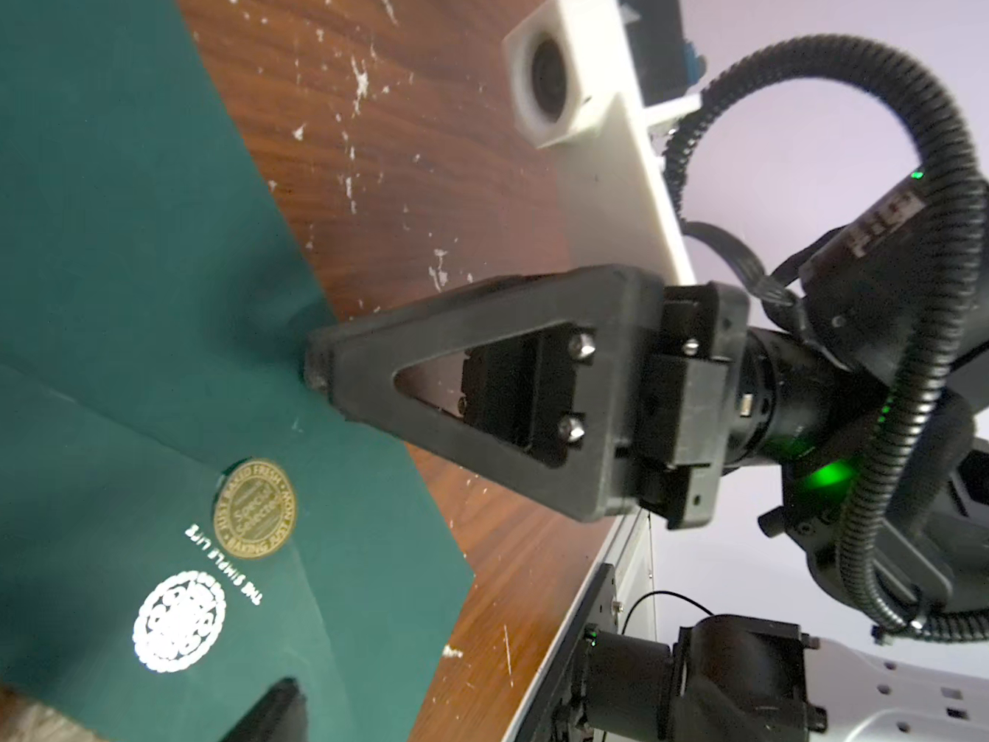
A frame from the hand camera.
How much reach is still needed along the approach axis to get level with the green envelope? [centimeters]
2.9
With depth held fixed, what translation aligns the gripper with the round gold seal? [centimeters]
left 6.2; up 0.3
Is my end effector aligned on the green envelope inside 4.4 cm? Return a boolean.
False
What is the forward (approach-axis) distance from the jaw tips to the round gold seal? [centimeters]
4.3
